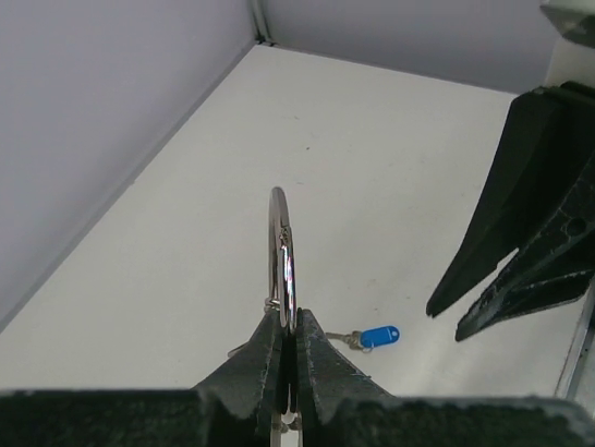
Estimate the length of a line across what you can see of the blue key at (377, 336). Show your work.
Real span ~ 4.9 cm
Edges: (359, 342), (398, 331)
Span in the image = sqrt((398 - 359)**2 + (342 - 331)**2) = 41 px
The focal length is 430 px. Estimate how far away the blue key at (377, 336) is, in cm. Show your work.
Depth = focal length * real span / span in the image = 430 * 4.9 / 41 = 51.4 cm
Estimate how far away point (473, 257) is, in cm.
23.7
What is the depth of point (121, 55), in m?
0.68
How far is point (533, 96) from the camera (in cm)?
20.8
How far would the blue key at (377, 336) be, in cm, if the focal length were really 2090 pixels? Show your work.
Depth = focal length * real span / span in the image = 2090 * 4.9 / 41 = 249.8 cm
